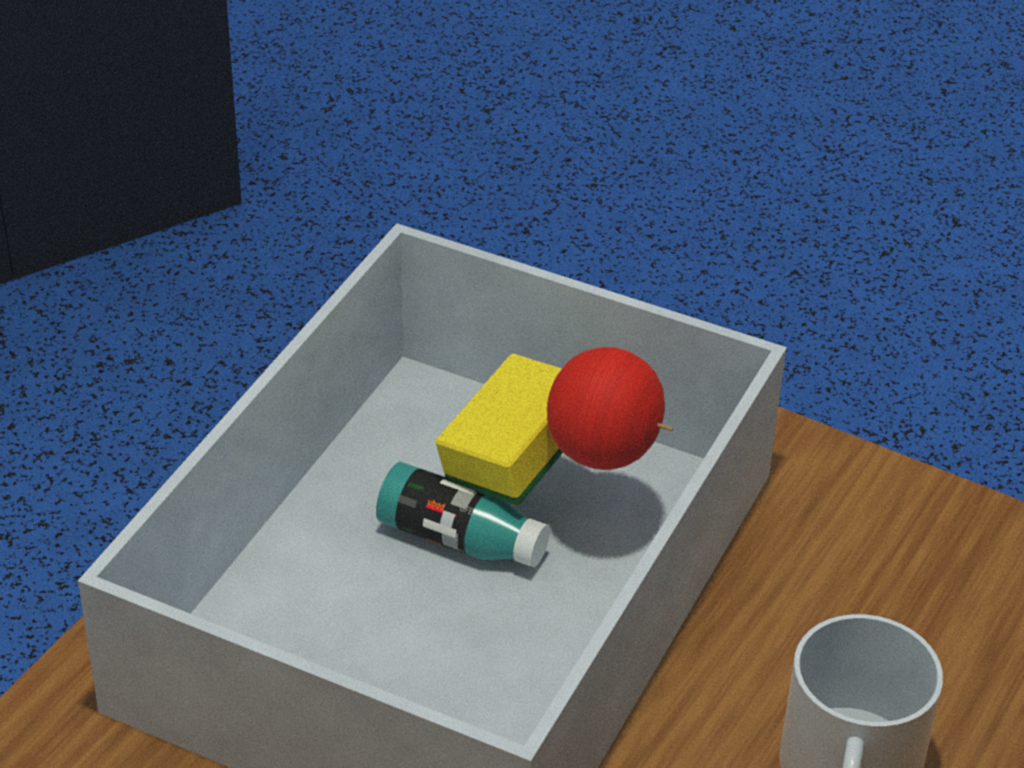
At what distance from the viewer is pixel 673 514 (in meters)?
1.36

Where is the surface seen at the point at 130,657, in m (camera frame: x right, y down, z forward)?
(-0.232, 0.166, 1.332)

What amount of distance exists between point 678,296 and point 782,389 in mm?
223

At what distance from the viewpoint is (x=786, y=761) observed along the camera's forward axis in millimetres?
1350

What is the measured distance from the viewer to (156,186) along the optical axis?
297.5 centimetres

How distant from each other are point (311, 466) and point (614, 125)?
177.0 cm

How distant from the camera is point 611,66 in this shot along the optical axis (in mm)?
3366

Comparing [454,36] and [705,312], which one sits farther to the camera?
[454,36]

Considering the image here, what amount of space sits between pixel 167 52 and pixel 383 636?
5.195 feet

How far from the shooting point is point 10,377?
2790 mm

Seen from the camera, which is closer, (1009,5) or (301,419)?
(301,419)

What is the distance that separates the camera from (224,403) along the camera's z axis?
9.059 feet

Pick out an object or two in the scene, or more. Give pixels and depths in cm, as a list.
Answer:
- bottle [458, 517]: 146.7 cm

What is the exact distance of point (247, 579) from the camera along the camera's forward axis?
1.47 meters

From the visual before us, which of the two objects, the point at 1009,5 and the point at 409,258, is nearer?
the point at 409,258

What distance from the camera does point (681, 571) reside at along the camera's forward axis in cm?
140.5

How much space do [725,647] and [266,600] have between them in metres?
0.31

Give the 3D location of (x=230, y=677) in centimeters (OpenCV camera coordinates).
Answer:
(-16.6, 17.4, 129.6)
